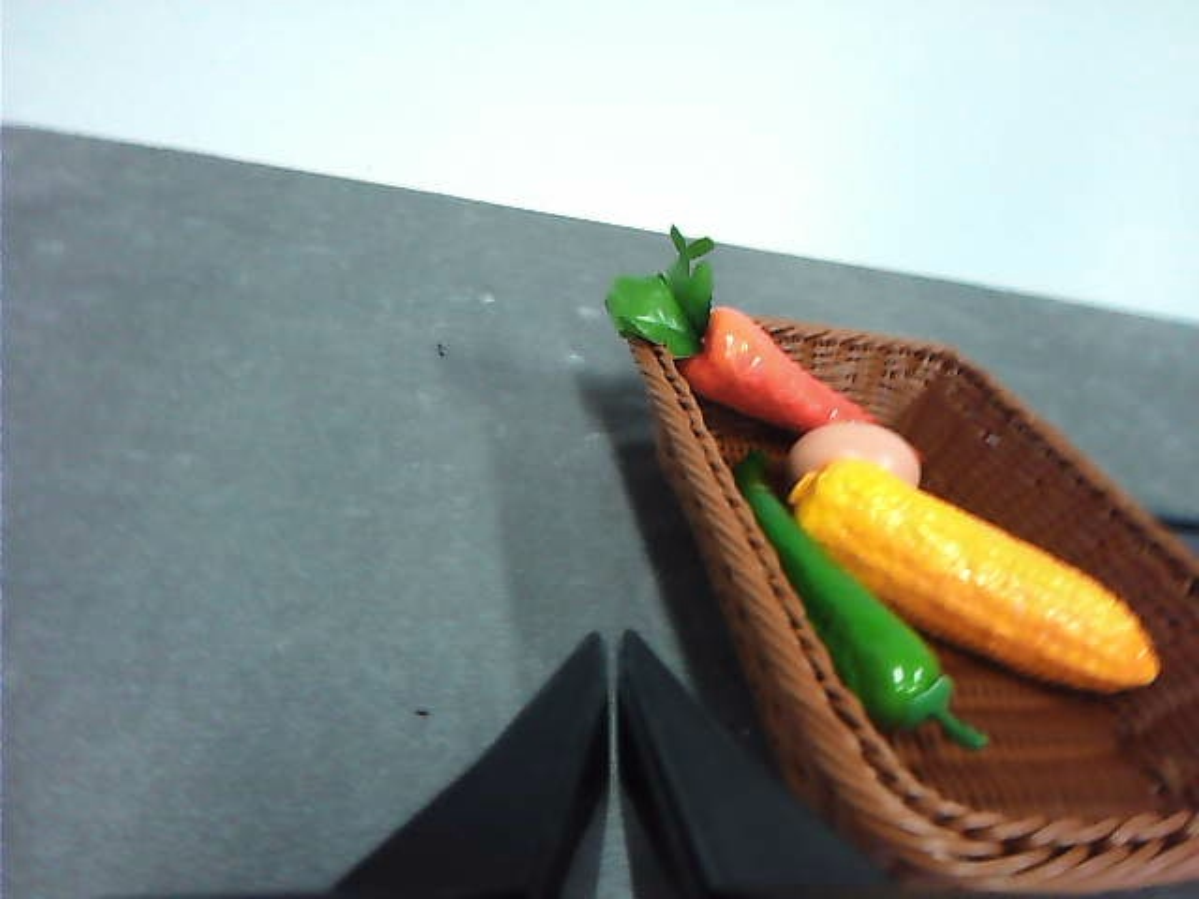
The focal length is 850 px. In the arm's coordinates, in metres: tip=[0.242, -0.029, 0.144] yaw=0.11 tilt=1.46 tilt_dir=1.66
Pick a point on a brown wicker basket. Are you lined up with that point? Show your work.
Brown wicker basket: at (1050, 825)
Spot straight below the gripper: below the picture
Gap right in the picture ~ 0.112 m
Gap up in the picture ~ 0.038 m
Picture right, in the arm's axes = (cos(yaw), sin(yaw)) = (cos(0.11), sin(0.11)) = (0.994, 0.110)
Picture up, in the arm's axes = (-sin(yaw), cos(yaw)) = (-0.110, 0.994)
Move = gap right * picture right + gap up * picture up = 0.112 * (0.994, 0.110) + 0.038 * (-0.110, 0.994) = (0.107, 0.050) m
Goal = tip + move = (0.242, -0.029) + (0.107, 0.050) = (0.349, 0.021) m
Distance to move = sqrt(0.107**2 + 0.050**2) = 0.118 m
Lined up (within 0.02 m)? 0.118 >= 0.02, so no
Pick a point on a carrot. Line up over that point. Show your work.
Carrot: at (759, 368)
Spot straight below the gripper: below the picture
Gap right in the picture ~ 0.075 m
Gap up in the picture ~ 0.263 m
Picture right, in the arm's axes = (cos(yaw), sin(yaw)) = (cos(0.11), sin(0.11)) = (0.994, 0.110)
Picture up, in the arm's axes = (-sin(yaw), cos(yaw)) = (-0.110, 0.994)
Move = gap right * picture right + gap up * picture up = 0.075 * (0.994, 0.110) + 0.263 * (-0.110, 0.994) = (0.046, 0.270) m
Goal = tip + move = (0.242, -0.029) + (0.046, 0.270) = (0.288, 0.241) m
Distance to move = sqrt(0.046**2 + 0.270**2) = 0.274 m
Lined up to begin with (within 0.02 m)? 0.274 >= 0.02, so no
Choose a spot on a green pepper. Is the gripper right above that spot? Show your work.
Green pepper: at (843, 607)
Spot straight below the gripper: below the picture
Gap right in the picture ~ 0.092 m
Gap up in the picture ~ 0.133 m
Picture right, in the arm's axes = (cos(yaw), sin(yaw)) = (cos(0.11), sin(0.11)) = (0.994, 0.110)
Picture up, in the arm's axes = (-sin(yaw), cos(yaw)) = (-0.110, 0.994)
Move = gap right * picture right + gap up * picture up = 0.092 * (0.994, 0.110) + 0.133 * (-0.110, 0.994) = (0.077, 0.142) m
Goal = tip + move = (0.242, -0.029) + (0.077, 0.142) = (0.319, 0.113) m
Distance to move = sqrt(0.077**2 + 0.142**2) = 0.162 m
Lined up (within 0.02 m)? 0.162 >= 0.02, so no
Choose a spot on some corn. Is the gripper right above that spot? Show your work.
Corn: at (978, 572)
Spot straight below the gripper: below the picture
Gap right in the picture ~ 0.145 m
Gap up in the picture ~ 0.155 m
Picture right, in the arm's axes = (cos(yaw), sin(yaw)) = (cos(0.11), sin(0.11)) = (0.994, 0.110)
Picture up, in the arm's axes = (-sin(yaw), cos(yaw)) = (-0.110, 0.994)
Move = gap right * picture right + gap up * picture up = 0.145 * (0.994, 0.110) + 0.155 * (-0.110, 0.994) = (0.127, 0.170) m
Goal = tip + move = (0.242, -0.029) + (0.127, 0.170) = (0.369, 0.141) m
Distance to move = sqrt(0.127**2 + 0.170**2) = 0.212 m
Lined up (within 0.02 m)? 0.212 >= 0.02, so no
